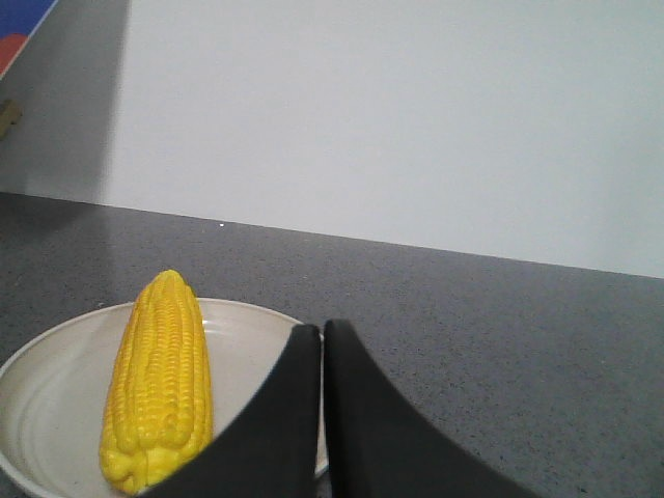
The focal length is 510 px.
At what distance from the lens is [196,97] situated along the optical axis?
63.4 centimetres

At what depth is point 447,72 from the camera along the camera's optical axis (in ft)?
2.011

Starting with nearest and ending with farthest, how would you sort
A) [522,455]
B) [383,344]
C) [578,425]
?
1. [522,455]
2. [578,425]
3. [383,344]

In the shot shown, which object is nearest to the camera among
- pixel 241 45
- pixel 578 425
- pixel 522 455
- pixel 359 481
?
pixel 359 481

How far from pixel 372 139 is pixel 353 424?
58.6 cm

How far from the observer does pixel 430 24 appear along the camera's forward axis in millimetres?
597

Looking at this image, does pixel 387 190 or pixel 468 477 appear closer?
pixel 468 477

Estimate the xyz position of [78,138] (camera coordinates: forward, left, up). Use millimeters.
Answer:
(655, 309, 112)

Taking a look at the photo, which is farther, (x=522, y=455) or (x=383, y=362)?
(x=383, y=362)

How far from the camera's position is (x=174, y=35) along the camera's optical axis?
0.615 meters

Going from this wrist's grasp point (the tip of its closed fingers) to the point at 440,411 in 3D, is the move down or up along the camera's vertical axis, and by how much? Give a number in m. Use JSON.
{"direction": "down", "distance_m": 0.090}

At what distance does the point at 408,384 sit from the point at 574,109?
17.34 inches

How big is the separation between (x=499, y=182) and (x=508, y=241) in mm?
81

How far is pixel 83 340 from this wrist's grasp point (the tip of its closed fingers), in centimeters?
24.5

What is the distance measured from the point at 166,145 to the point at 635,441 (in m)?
0.568

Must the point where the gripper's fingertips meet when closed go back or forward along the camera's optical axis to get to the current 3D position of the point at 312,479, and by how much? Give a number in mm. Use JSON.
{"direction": "back", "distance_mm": 58}

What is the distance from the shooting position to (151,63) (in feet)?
2.055

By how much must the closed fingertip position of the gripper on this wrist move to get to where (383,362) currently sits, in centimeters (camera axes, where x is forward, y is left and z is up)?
(25.6, -4.6, -7.1)

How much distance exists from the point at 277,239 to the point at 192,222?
112 millimetres

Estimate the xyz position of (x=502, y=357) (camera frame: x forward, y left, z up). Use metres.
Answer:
(0.402, -0.143, -0.103)

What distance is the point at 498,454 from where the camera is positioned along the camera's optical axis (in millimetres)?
298

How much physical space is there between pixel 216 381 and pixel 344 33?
0.443 m

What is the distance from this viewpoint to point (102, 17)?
61.4 cm

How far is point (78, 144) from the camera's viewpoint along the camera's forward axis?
0.657m

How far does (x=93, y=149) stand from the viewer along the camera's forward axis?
25.92 inches

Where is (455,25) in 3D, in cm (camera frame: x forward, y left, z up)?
(59.6, -15.7, 23.3)

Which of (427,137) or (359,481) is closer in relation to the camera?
(359,481)
